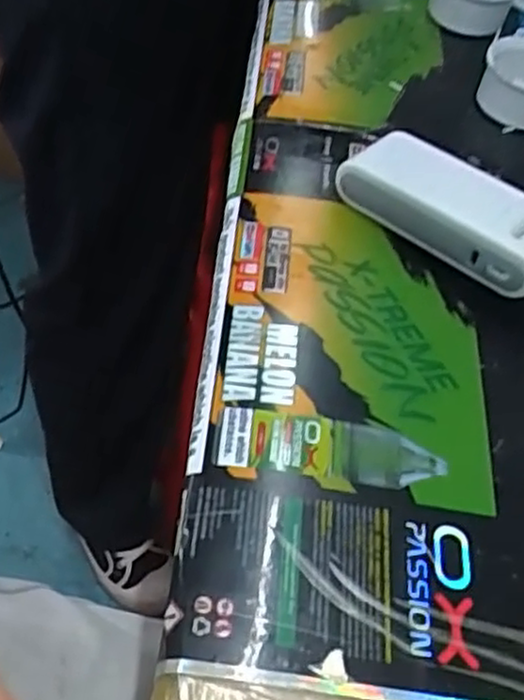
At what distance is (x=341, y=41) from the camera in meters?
0.449

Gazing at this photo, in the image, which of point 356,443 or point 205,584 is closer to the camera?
point 205,584

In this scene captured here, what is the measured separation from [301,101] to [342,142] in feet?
0.128

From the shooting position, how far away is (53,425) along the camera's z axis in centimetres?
86.8

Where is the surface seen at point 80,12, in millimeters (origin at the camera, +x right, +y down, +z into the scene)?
(-149, -274, 609)

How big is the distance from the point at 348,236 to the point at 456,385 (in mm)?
88

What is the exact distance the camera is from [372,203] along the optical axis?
0.351m

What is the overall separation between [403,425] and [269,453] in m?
0.055

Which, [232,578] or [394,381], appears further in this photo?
[394,381]

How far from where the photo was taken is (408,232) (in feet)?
1.129

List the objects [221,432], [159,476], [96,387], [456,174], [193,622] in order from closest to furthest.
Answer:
[193,622] → [221,432] → [456,174] → [96,387] → [159,476]

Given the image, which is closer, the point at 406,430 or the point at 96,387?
the point at 406,430

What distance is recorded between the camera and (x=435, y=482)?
0.896ft

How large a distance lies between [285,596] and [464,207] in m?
0.195

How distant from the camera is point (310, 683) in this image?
0.725 ft

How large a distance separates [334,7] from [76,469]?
24.46 inches

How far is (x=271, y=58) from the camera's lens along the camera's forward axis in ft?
1.437

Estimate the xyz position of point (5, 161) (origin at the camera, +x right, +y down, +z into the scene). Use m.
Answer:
(-0.486, -0.355, 1.381)

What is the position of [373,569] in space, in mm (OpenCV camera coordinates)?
(38, 75, 249)

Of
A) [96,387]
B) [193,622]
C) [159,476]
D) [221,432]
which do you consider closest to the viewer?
[193,622]

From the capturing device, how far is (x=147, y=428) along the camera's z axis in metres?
0.838

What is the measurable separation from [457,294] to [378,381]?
0.064 metres

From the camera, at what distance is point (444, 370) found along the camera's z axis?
1.012 ft
